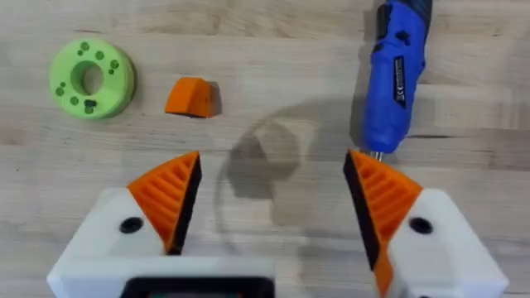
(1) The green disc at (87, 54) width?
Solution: about 0.091 meters
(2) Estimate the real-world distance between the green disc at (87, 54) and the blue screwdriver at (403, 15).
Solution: about 0.334 meters
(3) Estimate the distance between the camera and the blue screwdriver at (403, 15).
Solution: about 0.300 meters
